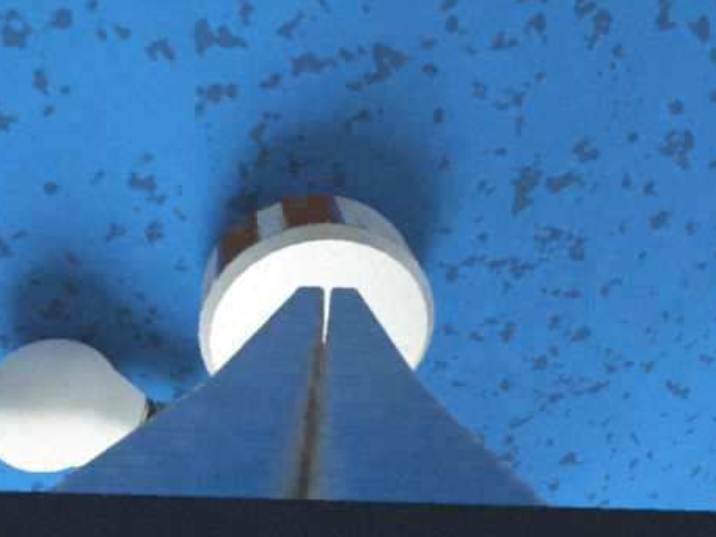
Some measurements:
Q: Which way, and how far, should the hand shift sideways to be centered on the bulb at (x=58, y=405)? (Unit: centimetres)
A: left by 9.2
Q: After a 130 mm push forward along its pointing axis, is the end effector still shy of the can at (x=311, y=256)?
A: No.
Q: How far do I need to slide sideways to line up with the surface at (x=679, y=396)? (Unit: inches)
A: right by 6.9
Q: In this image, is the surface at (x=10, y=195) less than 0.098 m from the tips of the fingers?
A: No.
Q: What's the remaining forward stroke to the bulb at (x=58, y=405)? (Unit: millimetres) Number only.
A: 68
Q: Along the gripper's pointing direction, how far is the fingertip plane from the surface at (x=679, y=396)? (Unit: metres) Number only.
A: 0.170
